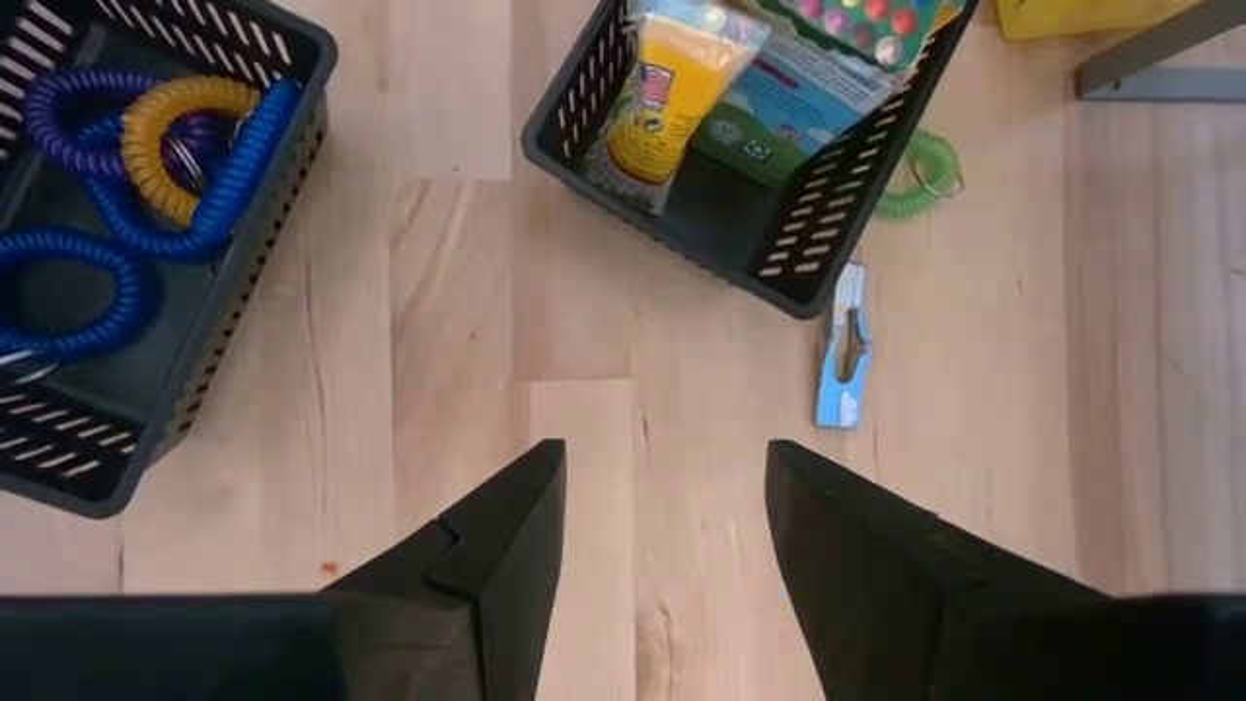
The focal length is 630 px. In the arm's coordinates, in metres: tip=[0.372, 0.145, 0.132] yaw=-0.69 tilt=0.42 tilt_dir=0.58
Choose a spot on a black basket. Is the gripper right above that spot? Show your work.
Black basket: pixel (92, 421)
Going straight down, the gripper lands at: (596, 417)
Offset right in the image ~ -0.177 m
Offset up in the image ~ -0.001 m
Image right, in the arm's axes = (cos(yaw), sin(yaw)) = (cos(-0.69), sin(-0.69)) = (0.771, -0.637)
Image up, in the arm's axes = (-sin(yaw), cos(yaw)) = (0.637, 0.771)
Move = offset right * image right + offset up * image up = -0.177 * (0.771, -0.637) + (-0.001) * (0.637, 0.771) = (-0.137, 0.112) m
Goal = tip + move = (0.372, 0.145) + (-0.137, 0.112) = (0.235, 0.257) m
Length of the move = sqrt((-0.137)**2 + 0.112**2) = 0.177 m
Lined up (within 0.02 m)? 0.177 >= 0.02, so no
